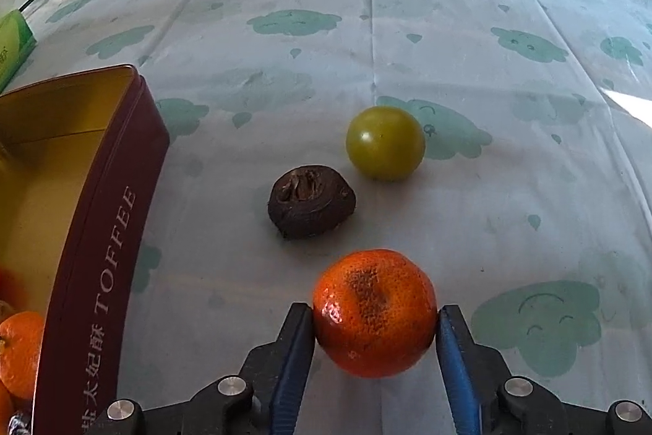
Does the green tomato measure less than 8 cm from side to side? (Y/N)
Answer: Y
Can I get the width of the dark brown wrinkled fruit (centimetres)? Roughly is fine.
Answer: 4
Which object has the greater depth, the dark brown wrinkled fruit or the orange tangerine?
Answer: dark brown wrinkled fruit
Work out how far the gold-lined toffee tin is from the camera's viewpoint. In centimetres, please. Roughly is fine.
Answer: 12
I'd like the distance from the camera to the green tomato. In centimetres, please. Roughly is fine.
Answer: 16
